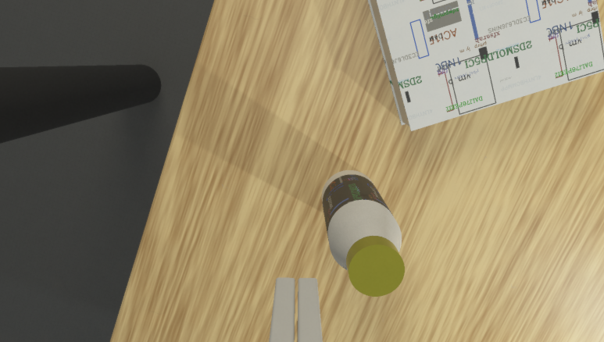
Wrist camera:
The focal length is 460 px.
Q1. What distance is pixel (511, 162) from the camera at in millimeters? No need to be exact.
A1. approx. 374 mm

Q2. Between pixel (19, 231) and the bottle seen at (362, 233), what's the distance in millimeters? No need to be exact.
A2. approx. 1177 mm

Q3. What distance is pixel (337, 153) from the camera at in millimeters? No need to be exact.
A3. approx. 371 mm

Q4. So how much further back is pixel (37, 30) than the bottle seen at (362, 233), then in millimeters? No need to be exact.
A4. approx. 790 mm

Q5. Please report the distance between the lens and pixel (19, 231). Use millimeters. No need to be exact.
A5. approx. 1163 mm

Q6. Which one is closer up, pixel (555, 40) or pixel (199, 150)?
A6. pixel (555, 40)

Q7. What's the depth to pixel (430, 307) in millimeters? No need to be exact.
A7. approx. 404 mm

